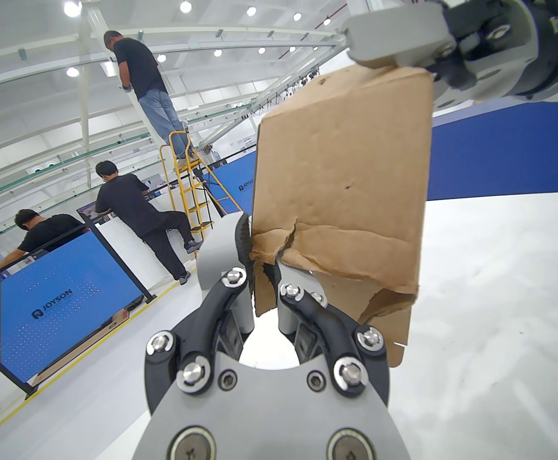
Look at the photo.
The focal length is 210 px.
Estimate the camera's range to the spot at pixel x=107, y=413. I need it in feet. Answer in a sentence.
=> I'd estimate 4.0 feet.
Estimate how far the spot at pixel x=427, y=302 lies from the spot at pixel x=221, y=82 in the physical scene. I need it in feet. Tell me briefly.
=> About 22.1 feet, straight-line.
what depth is the spot at pixel x=427, y=302 at
I need it in feet. Answer in a sentence.
=> It's roughly 1.1 feet from the lens.
